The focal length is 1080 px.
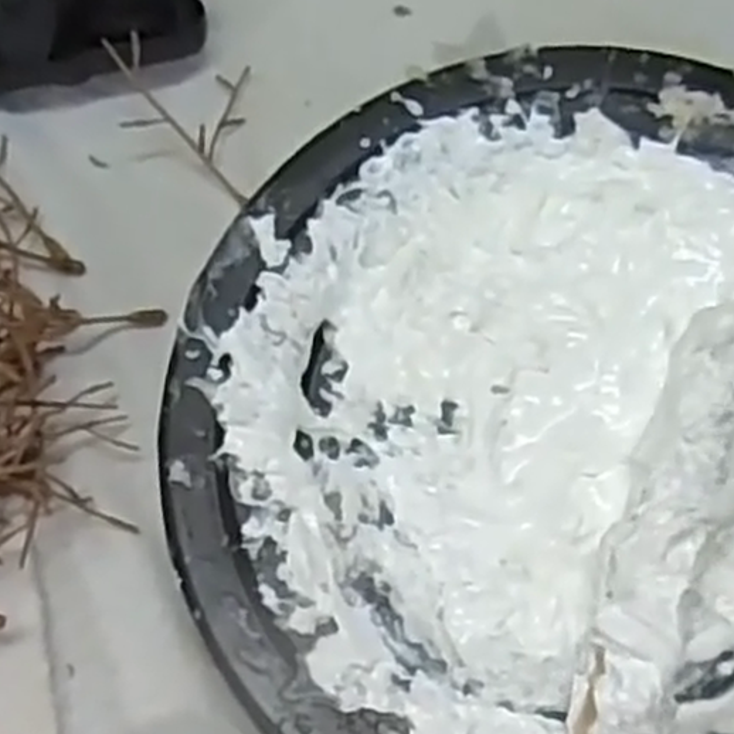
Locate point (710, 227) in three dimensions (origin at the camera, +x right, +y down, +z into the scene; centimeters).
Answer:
(11.5, -4.6, 36.3)

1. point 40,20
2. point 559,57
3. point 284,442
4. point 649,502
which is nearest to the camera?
point 649,502

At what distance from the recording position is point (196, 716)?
35.4 cm

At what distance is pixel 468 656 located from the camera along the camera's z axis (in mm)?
335

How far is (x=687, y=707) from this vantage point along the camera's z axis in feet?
1.04

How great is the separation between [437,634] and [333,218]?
14.2 cm

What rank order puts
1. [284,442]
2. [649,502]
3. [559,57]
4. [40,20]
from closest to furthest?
[649,502] → [284,442] → [559,57] → [40,20]

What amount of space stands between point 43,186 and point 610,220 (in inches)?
8.37

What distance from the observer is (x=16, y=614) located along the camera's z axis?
36.3cm

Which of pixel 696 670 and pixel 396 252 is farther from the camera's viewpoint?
pixel 396 252

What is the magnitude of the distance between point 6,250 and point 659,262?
0.773 ft

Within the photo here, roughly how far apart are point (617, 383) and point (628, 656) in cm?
10.0

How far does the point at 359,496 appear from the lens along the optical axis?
0.35 m

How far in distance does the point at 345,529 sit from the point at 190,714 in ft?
0.27

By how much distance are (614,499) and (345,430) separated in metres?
0.09

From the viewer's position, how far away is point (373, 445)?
1.185 ft

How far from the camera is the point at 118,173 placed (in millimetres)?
431

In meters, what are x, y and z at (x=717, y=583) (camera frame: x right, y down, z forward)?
(0.110, 0.068, 0.331)

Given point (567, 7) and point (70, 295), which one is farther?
point (567, 7)

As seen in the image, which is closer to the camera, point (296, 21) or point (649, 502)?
point (649, 502)

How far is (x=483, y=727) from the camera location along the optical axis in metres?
0.31

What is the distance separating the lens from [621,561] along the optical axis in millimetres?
309

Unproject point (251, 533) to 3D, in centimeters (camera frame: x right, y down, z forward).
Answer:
(-3.6, 5.2, 33.6)
